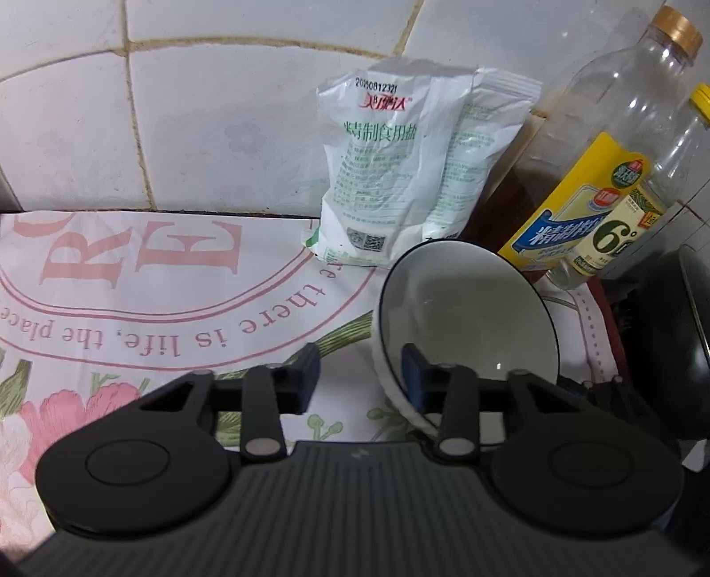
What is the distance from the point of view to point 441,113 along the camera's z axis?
0.489ft

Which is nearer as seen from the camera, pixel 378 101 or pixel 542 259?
pixel 378 101

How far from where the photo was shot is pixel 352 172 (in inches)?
6.30

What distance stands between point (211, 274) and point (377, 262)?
0.109m

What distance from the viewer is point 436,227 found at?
20.3 cm

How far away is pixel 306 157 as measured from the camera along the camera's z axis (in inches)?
8.05

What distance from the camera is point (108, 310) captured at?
165 millimetres

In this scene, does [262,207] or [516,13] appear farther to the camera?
[262,207]

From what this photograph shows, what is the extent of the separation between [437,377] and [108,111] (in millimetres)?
224

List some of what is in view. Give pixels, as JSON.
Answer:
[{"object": "black wok", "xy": [679, 346]}]

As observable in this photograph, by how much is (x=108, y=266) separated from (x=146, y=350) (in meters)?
0.069

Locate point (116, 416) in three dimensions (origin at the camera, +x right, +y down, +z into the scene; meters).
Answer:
(-0.058, 0.034, 0.058)

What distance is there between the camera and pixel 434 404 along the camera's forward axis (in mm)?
97

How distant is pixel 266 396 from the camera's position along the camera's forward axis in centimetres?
8.2

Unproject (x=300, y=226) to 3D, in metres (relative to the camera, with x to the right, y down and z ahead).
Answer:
(-0.042, -0.035, 0.240)

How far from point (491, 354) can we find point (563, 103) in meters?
0.175

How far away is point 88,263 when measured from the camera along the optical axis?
0.175 m

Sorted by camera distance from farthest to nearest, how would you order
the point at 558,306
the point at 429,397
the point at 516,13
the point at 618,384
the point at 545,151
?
the point at 558,306, the point at 545,151, the point at 618,384, the point at 516,13, the point at 429,397
